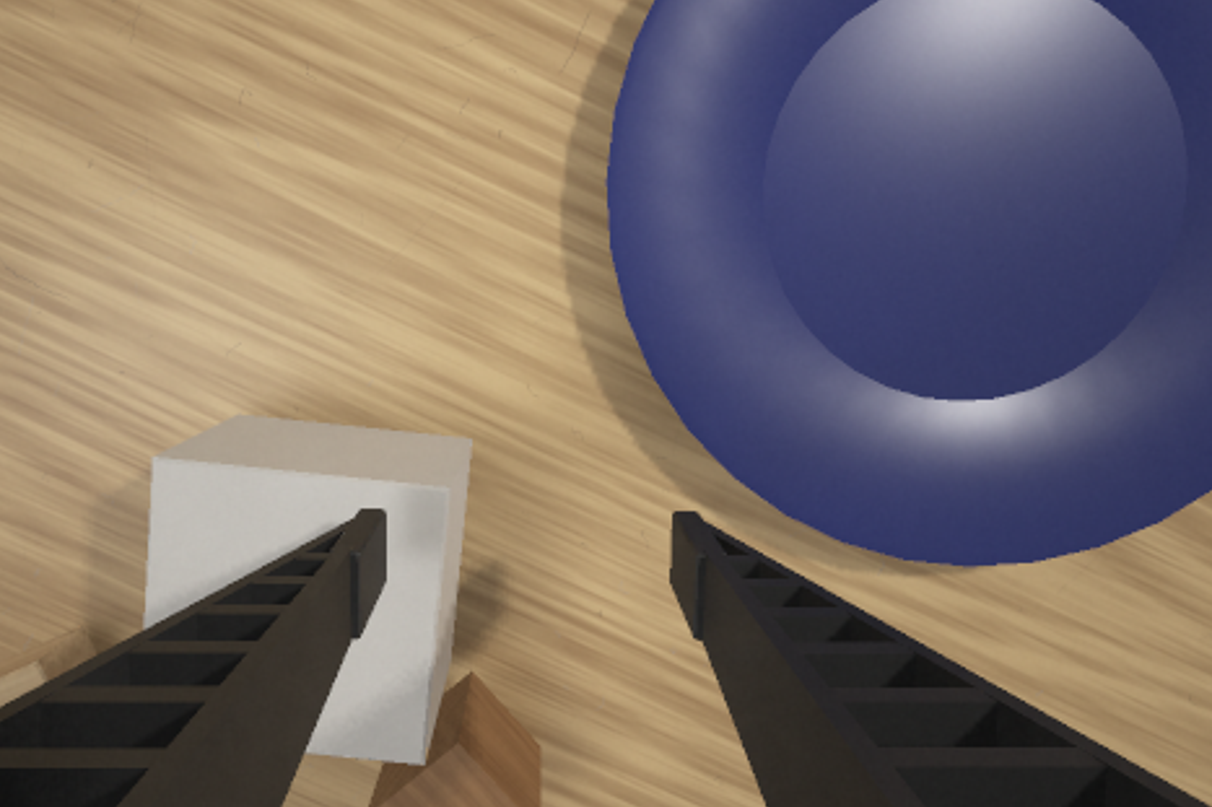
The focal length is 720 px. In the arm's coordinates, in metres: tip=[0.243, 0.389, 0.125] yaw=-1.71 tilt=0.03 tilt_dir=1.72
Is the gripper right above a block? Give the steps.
Block: at (463, 792)
Where the gripper would land: (535, 468)
Error right in the image ~ -0.017 m
Error up in the image ~ -0.078 m
Image right, in the arm's axes = (cos(yaw), sin(yaw)) = (cos(-1.71), sin(-1.71)) = (-0.139, -0.990)
Image up, in the arm's axes = (-sin(yaw), cos(yaw)) = (0.990, -0.139)
Move = error right * image right + error up * image up = -0.017 * (-0.139, -0.990) + (-0.078) * (0.990, -0.139) = (-0.075, 0.028) m
Target = tip + move = (0.243, 0.389) + (-0.075, 0.028) = (0.168, 0.417) m
Distance to move = sqrt((-0.075)**2 + 0.028**2) = 0.080 m
Lined up (within 0.02 m)? 0.080 >= 0.02, so no
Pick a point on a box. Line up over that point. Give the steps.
Box: at (294, 496)
Where the gripper would land: (535, 468)
Error right in the image ~ -0.054 m
Error up in the image ~ 0.007 m, after correcting for the viewing angle (in raw pixels, the point is below the landing spot)
Image right, in the arm's axes = (cos(yaw), sin(yaw)) = (cos(-1.71), sin(-1.71)) = (-0.139, -0.990)
Image up, in the arm's axes = (-sin(yaw), cos(yaw)) = (0.990, -0.139)
Move = error right * image right + error up * image up = -0.054 * (-0.139, -0.990) + 0.007 * (0.990, -0.139) = (0.014, 0.052) m
Target = tip + move = (0.243, 0.389) + (0.014, 0.052) = (0.257, 0.441) m
Distance to move = sqrt(0.014**2 + 0.052**2) = 0.054 m
Lined up before the move (within 0.02 m)? 0.054 >= 0.02, so no
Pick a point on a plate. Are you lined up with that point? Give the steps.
Plate: at (1000, 167)
Where the gripper would land: (535, 468)
Error right in the image ~ 0.129 m
Error up in the image ~ 0.089 m
Image right, in the arm's axes = (cos(yaw), sin(yaw)) = (cos(-1.71), sin(-1.71)) = (-0.139, -0.990)
Image up, in the arm's axes = (-sin(yaw), cos(yaw)) = (0.990, -0.139)
Move = error right * image right + error up * image up = 0.129 * (-0.139, -0.990) + 0.089 * (0.990, -0.139) = (0.070, -0.140) m
Target = tip + move = (0.243, 0.389) + (0.070, -0.140) = (0.313, 0.249) m
Distance to move = sqrt(0.070**2 + (-0.140)**2) = 0.157 m
Lined up (within 0.02 m)? 0.157 >= 0.02, so no
